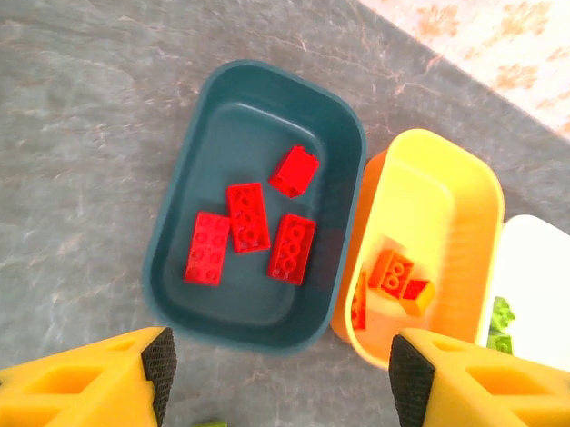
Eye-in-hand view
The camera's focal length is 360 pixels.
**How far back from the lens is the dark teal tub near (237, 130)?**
37 centimeters

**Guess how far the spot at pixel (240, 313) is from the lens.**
35 centimeters

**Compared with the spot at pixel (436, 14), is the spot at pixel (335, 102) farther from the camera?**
no

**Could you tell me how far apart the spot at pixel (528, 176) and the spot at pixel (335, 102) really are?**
36 centimeters

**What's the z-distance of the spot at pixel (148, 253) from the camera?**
27 centimeters

